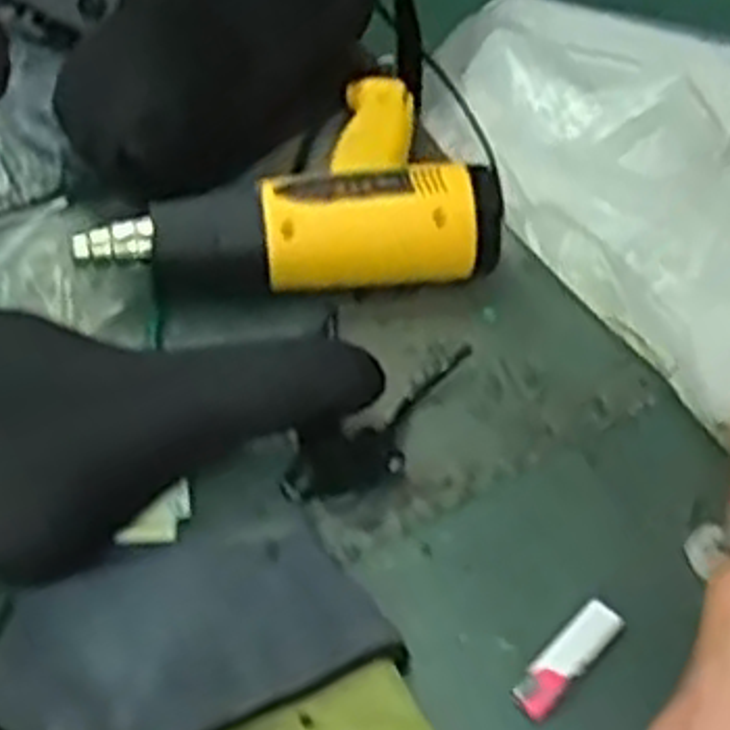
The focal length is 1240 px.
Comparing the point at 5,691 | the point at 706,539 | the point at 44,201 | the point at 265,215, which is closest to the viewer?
the point at 706,539

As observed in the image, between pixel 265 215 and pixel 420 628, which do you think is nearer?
pixel 420 628

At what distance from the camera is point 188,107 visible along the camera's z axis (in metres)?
0.862

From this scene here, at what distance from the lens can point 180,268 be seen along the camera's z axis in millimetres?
795

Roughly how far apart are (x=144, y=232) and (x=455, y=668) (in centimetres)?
33.6

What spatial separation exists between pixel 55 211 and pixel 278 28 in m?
0.207

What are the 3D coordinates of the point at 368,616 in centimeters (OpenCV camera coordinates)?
(0.2, 13.7, 66.8)

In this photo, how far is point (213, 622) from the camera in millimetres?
656

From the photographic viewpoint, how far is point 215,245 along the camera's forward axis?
0.803 meters

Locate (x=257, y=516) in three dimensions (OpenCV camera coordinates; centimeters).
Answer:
(-6.3, 9.0, 73.2)

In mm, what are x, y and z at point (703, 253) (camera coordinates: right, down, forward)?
(362, -118, 1334)

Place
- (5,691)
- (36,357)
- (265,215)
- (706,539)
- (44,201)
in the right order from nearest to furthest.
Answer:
(706,539) < (5,691) < (36,357) < (265,215) < (44,201)

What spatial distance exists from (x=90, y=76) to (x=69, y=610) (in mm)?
376

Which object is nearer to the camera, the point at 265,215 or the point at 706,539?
the point at 706,539

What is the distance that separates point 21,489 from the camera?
26.41 inches

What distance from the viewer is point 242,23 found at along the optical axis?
0.907 meters

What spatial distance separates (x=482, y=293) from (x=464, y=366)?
7.1 cm

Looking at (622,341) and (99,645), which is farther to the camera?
(622,341)

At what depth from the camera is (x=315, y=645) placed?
0.651 metres

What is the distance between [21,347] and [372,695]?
0.270 metres

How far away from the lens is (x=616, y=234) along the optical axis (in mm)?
1306

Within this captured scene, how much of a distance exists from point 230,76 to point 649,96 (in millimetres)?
696

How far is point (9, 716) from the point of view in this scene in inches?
24.53
